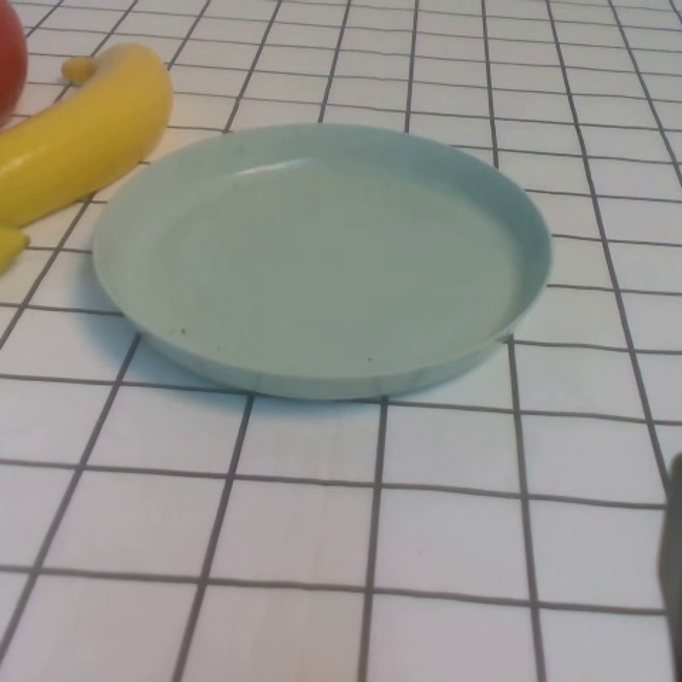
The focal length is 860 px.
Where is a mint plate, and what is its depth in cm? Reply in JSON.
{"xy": [320, 255], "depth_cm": 38.0}
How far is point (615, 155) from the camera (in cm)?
46.9
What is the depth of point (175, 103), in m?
0.48
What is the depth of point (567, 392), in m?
0.33
